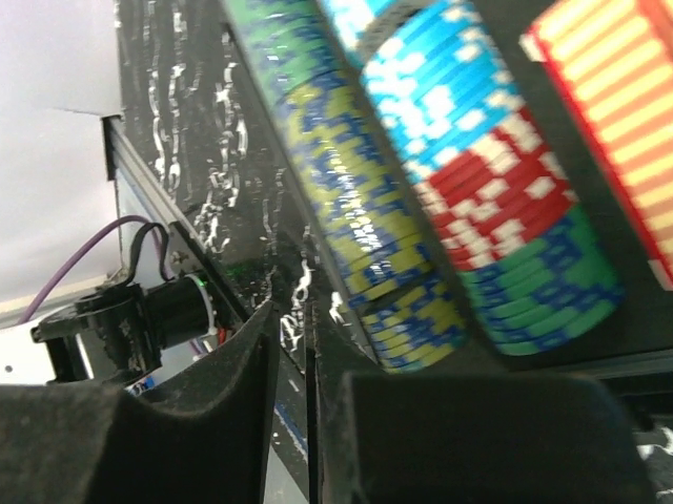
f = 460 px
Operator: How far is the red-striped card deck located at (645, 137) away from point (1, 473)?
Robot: 11.1 centimetres
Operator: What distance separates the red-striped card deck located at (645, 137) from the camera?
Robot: 9.3 centimetres
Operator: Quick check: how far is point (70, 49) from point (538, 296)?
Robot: 58.4 centimetres
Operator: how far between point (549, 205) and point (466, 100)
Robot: 3.3 centimetres
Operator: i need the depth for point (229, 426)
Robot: 7.5 centimetres
